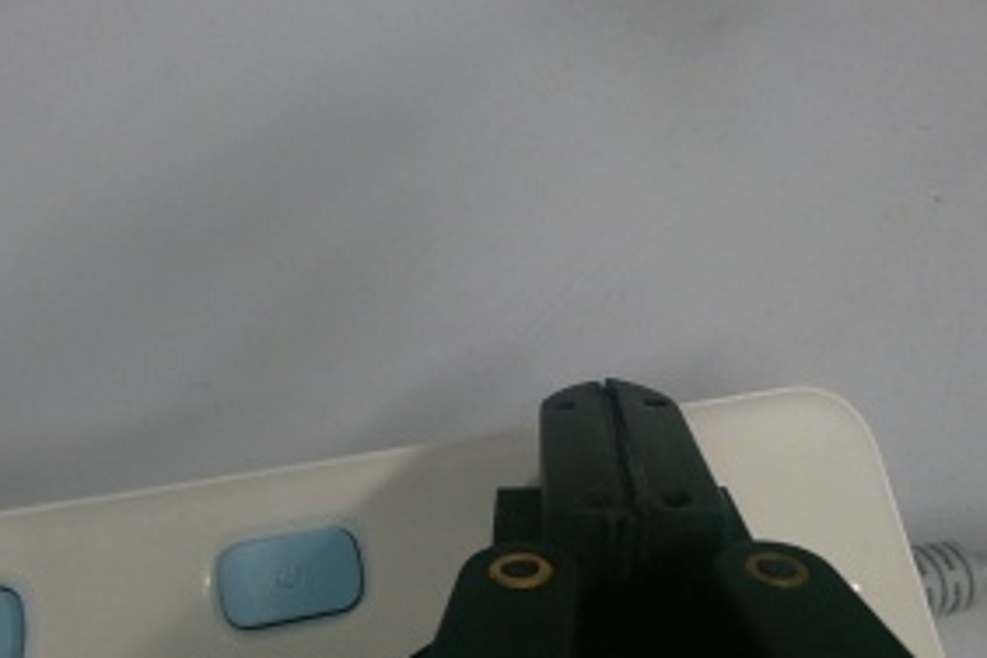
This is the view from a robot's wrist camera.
Does the power strip appear somewhere other than left of the photo's centre? no
Suppose the left side of the image were blacked out. Would the power strip be hidden? yes
